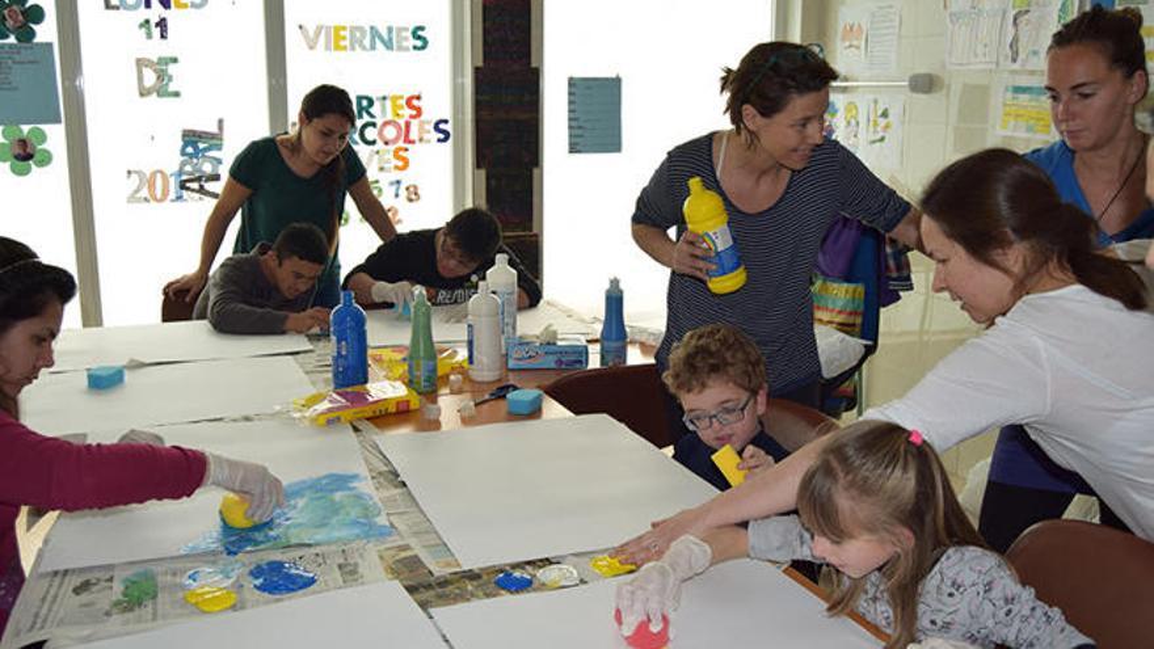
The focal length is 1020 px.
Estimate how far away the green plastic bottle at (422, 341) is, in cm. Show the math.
Opposite edges: (420, 286), (423, 395)
Physical span: about 24.8 cm
Span in pixels = sqrt((423 - 420)^2 + (395 - 286)^2) = 109 px
Distance from the camera = focal length * physical span / span in pixels = 1020 * 24.8 / 109 = 232.1 cm
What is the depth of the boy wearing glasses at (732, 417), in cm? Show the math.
Opposite edges: (695, 328), (737, 483)
Physical span: about 30.8 cm
Span in pixels = sqrt((737 - 695)^2 + (483 - 328)^2) = 161 px
Distance from the camera = focal length * physical span / span in pixels = 1020 * 30.8 / 161 = 195.1 cm
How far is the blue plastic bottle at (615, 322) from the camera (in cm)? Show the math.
Opposite edges: (613, 277), (613, 366)
Physical span: about 23.3 cm
Span in pixels = 366 - 277 = 89 px
Distance from the camera = focal length * physical span / span in pixels = 1020 * 23.3 / 89 = 267.0 cm
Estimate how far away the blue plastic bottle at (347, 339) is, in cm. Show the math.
Opposite edges: (347, 290), (350, 388)
Physical span: about 21.7 cm
Span in pixels = sqrt((350 - 347)^2 + (388 - 290)^2) = 98 px
Distance from the camera = focal length * physical span / span in pixels = 1020 * 21.7 / 98 = 225.9 cm
